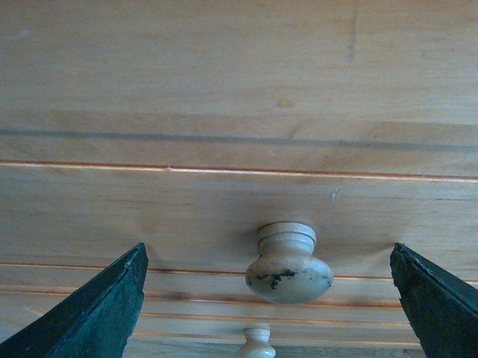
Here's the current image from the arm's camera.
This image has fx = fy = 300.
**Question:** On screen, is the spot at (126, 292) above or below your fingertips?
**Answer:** below

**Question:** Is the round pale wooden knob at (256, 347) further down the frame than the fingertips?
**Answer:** yes

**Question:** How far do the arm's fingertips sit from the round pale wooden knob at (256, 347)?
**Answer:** 142 mm

